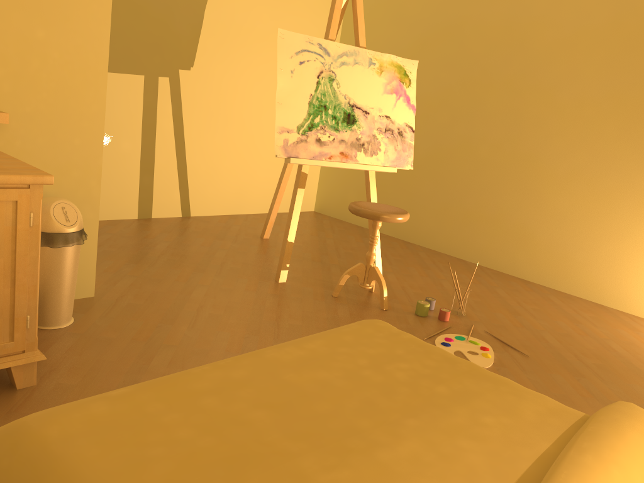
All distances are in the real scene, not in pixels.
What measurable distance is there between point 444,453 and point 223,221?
149 inches

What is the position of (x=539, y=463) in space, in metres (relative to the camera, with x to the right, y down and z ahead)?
(0.44, 0.44, 1.12)

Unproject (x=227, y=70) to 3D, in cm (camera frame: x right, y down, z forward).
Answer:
(-77, -140, 456)

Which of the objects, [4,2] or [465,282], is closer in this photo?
[4,2]

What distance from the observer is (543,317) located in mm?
3453

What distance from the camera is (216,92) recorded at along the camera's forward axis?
455cm

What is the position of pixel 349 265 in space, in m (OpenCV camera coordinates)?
(0.20, 0.17, 3.95)

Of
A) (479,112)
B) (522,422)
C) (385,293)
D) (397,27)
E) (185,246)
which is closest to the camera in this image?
(522,422)

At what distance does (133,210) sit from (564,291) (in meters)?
3.31

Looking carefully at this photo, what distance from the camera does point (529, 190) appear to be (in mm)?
4254

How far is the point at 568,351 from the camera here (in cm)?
296

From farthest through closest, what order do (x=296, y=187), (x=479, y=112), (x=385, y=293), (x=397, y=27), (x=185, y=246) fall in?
(x=397, y=27) > (x=479, y=112) > (x=185, y=246) > (x=296, y=187) > (x=385, y=293)

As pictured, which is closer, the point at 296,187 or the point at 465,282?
the point at 296,187

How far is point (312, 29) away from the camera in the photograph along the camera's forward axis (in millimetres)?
5111

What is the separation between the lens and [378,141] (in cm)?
357

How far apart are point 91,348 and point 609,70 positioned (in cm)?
367

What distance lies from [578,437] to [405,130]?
9.19 feet

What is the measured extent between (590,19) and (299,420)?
12.6 feet

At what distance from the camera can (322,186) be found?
5691 mm

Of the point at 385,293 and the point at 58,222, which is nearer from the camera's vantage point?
the point at 58,222

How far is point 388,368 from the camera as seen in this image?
1.43 metres

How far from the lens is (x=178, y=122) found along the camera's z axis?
436cm

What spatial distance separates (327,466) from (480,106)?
398 centimetres
